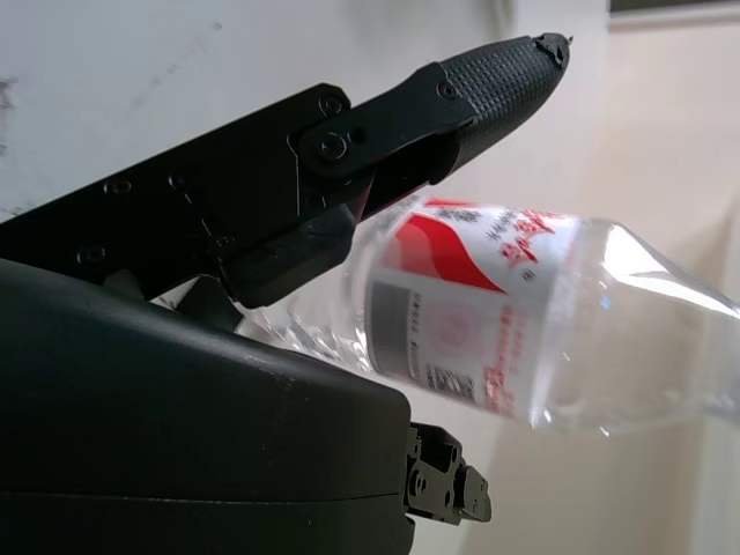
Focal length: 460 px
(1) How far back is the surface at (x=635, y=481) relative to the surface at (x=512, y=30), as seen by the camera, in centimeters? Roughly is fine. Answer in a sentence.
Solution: I'd say 30 centimeters.
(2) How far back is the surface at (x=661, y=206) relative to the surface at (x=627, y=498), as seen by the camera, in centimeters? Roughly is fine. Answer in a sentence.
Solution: I'd say 14 centimeters.
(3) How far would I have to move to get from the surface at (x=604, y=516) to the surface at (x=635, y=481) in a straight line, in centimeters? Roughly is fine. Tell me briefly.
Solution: Straight line: 7 centimeters.
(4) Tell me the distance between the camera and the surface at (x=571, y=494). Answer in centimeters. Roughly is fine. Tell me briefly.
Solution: Approximately 70 centimeters.
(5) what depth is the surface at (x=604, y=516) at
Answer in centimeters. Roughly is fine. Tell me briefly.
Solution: About 69 centimeters from the camera.
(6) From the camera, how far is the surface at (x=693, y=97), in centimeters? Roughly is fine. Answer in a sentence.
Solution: It's roughly 79 centimeters from the lens.
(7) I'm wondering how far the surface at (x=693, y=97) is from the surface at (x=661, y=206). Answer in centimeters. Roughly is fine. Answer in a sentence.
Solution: I'd say 19 centimeters.
